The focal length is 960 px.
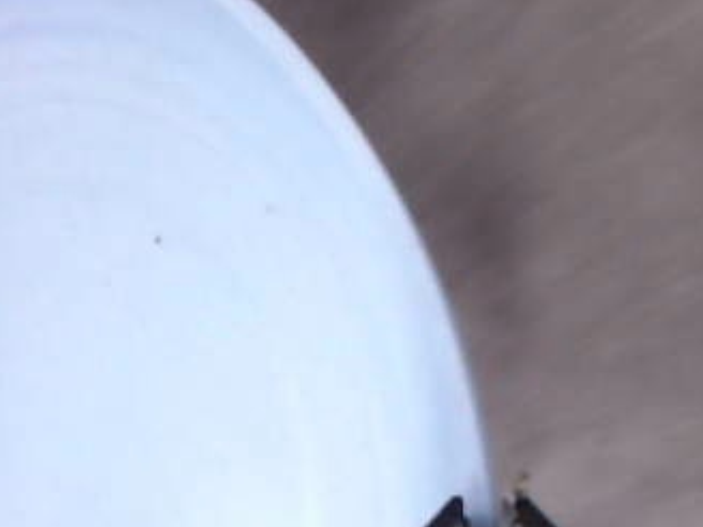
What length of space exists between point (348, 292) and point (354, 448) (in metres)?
0.026

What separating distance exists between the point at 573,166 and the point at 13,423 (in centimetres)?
13.5

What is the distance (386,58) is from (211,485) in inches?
5.12

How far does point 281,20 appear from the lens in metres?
0.279

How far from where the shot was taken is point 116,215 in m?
0.185

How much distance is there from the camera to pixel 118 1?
0.172 meters

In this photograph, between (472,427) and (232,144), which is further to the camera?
(232,144)

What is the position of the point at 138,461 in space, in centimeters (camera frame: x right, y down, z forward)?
(-3.9, 3.7, 18.6)

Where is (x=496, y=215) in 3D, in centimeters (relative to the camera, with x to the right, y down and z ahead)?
(3.6, -1.2, 24.0)

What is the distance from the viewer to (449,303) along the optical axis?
0.244 meters

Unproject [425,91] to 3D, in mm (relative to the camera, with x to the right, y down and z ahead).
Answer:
(19, -45, 254)

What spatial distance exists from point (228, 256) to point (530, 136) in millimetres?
96

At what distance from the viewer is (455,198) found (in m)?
0.246

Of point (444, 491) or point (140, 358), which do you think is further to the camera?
point (140, 358)

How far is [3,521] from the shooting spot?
0.201 metres

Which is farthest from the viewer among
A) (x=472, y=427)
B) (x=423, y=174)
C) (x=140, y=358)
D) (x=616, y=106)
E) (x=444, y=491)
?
(x=423, y=174)

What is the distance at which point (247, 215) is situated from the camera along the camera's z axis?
0.171 meters

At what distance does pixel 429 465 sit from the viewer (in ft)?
0.499

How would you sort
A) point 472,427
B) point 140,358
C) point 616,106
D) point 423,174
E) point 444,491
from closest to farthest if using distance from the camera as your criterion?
point 472,427 < point 444,491 < point 140,358 < point 616,106 < point 423,174

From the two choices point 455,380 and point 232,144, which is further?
point 232,144

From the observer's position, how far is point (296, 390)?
0.169 m

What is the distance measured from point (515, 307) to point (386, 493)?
0.088m

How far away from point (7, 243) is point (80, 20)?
0.047 m
